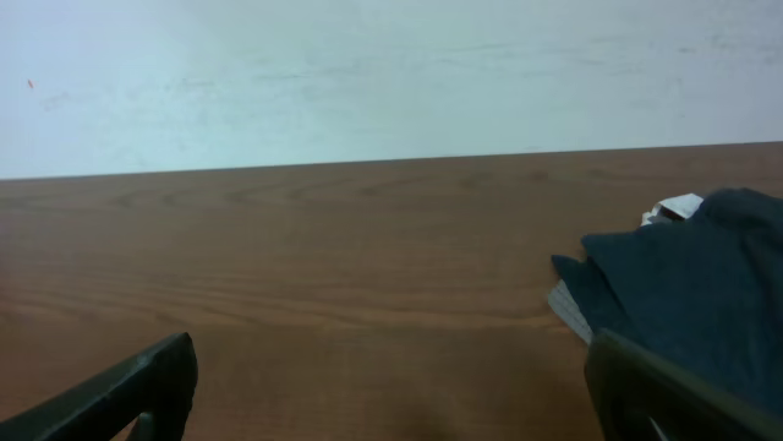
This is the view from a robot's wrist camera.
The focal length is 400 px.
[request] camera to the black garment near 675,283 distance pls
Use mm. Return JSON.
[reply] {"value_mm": 291}
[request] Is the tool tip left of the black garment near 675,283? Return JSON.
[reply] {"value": true}
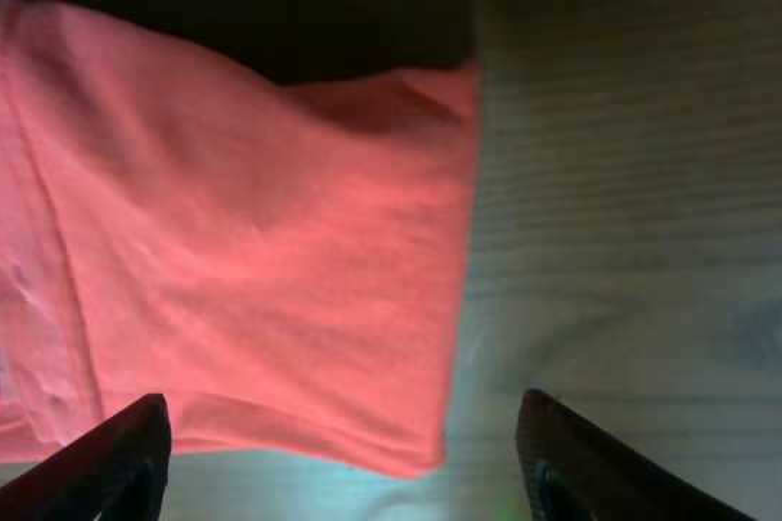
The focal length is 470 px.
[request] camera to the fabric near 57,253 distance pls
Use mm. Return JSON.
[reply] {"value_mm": 170}
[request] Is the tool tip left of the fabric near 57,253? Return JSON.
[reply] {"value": false}
